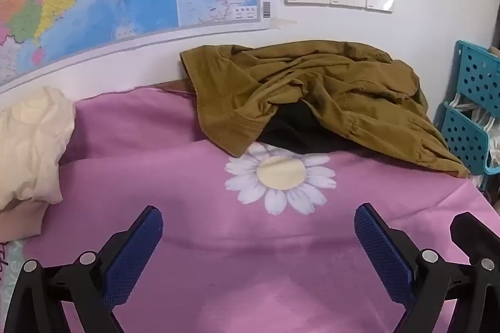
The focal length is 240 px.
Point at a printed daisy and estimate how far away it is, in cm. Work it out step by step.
Pixel: (280, 176)
Endpoints: (227, 171), (318, 188)
Size in pixels = √((318 − 227)² + (188 − 171)²) = 93 px
Actual size ≈ 11.6 cm
Depth = focal length × actual size / size in pixels = 240 × 11.6 / 93 = 29.9 cm
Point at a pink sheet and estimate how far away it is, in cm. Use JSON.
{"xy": [245, 300], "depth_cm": 17.7}
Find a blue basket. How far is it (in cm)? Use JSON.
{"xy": [462, 135], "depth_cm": 54.7}
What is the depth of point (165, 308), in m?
0.16
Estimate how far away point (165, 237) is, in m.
0.23
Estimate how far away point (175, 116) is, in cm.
40.6
